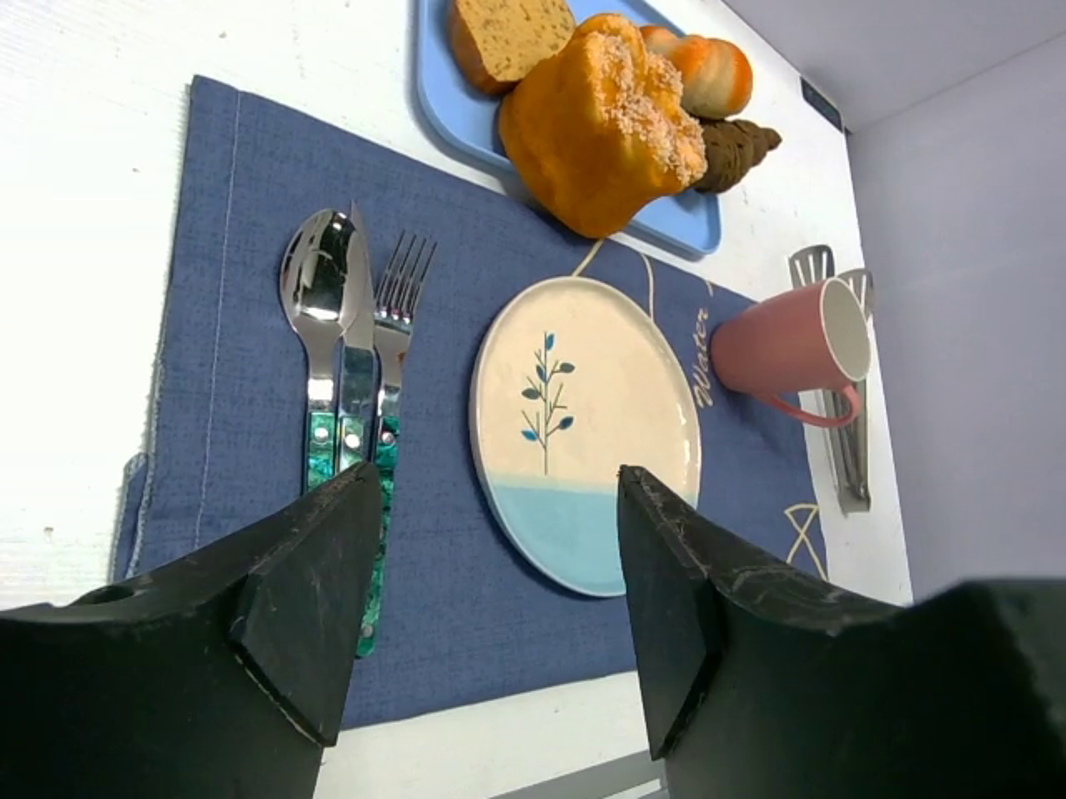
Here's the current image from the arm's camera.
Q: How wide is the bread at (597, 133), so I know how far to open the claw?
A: 12.5 cm.
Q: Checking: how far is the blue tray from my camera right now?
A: 55.5 cm.
